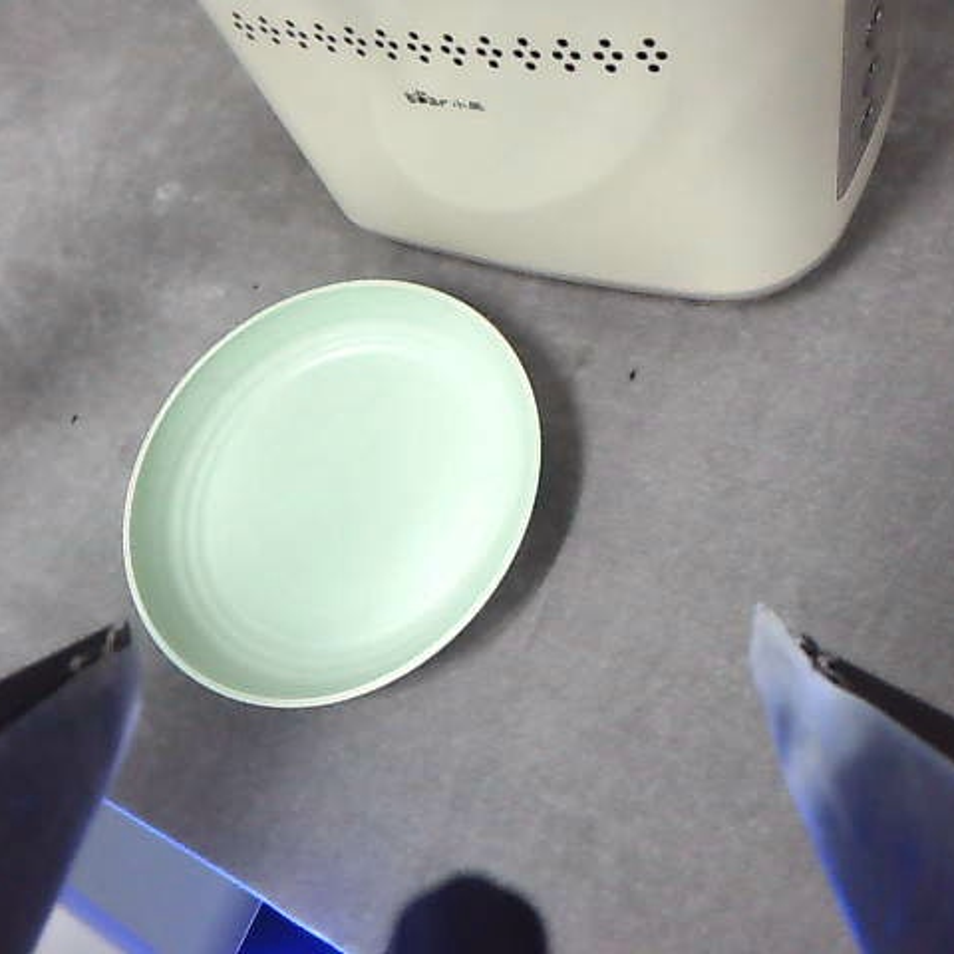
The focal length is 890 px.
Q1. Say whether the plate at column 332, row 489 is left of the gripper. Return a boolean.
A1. true

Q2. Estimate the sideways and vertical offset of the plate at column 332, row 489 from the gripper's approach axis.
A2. left 55 millimetres, down 83 millimetres

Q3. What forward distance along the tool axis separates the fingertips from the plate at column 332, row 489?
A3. 265 millimetres

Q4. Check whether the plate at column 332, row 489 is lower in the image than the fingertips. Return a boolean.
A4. false

